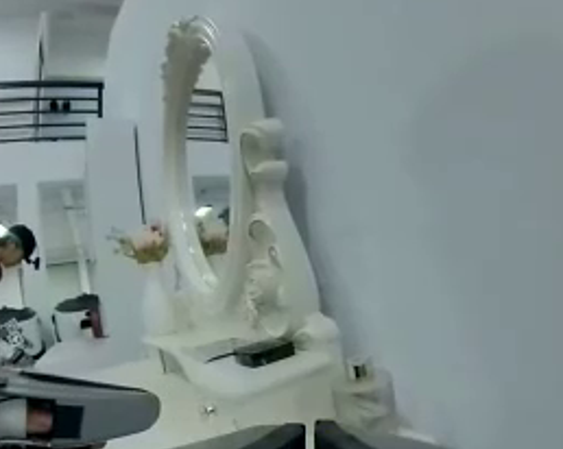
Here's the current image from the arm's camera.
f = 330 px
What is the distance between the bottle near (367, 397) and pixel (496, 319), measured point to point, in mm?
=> 149 mm
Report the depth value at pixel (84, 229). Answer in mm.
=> 3671 mm
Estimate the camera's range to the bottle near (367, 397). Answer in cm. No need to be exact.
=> 30 cm
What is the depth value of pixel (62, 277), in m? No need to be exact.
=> 3.44 m
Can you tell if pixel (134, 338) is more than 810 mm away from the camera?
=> yes
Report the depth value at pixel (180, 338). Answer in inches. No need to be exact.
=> 30 in
